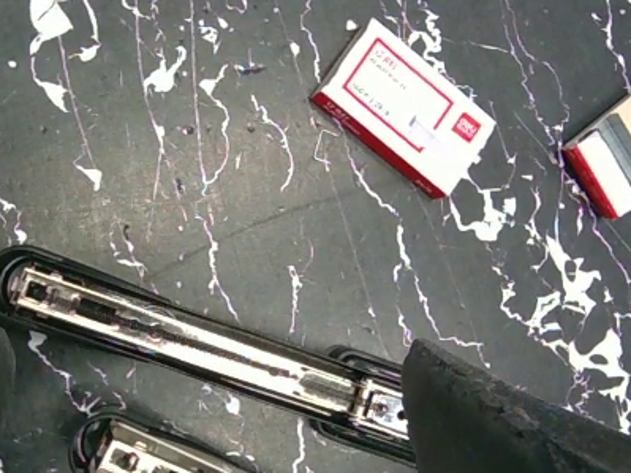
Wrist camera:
Please tell me the depth of the point at (366, 84) as seen from the camera. Report lengths in millimeters. Answer: about 280 mm
How far off is the point at (348, 203) from whoever took this picture? Report lengths in millimeters. Answer: about 288 mm
What's the distance between the point at (453, 266) and the point at (192, 302)? Report lengths in millimeters. Answer: about 114 mm
Where along the depth axis is the point at (190, 125), counting from the camera? Report lengths in millimeters. Answer: about 266 mm
